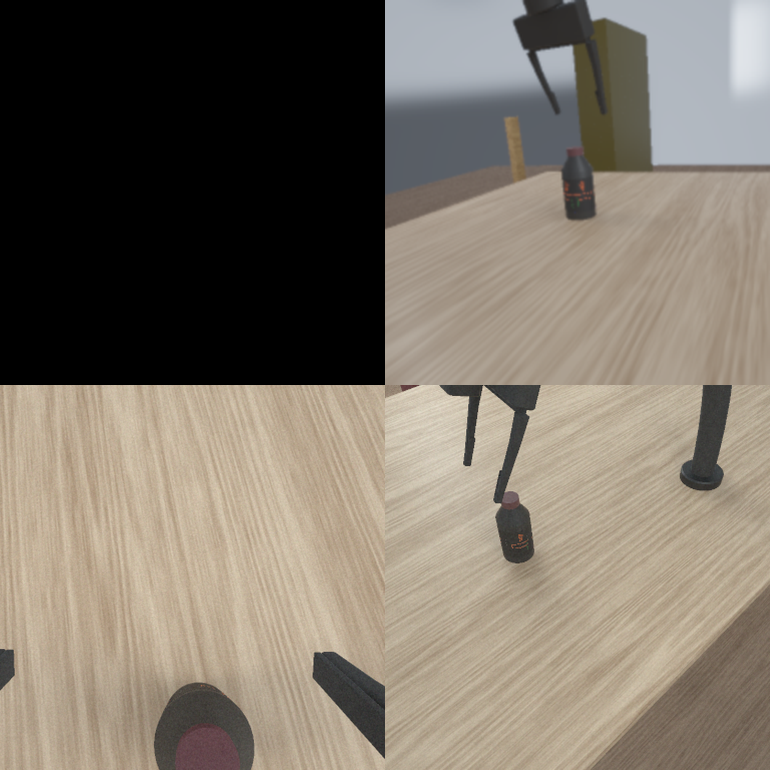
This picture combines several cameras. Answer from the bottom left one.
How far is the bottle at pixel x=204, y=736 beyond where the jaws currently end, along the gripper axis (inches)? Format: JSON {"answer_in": 1.5}
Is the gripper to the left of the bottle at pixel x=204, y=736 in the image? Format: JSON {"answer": true}
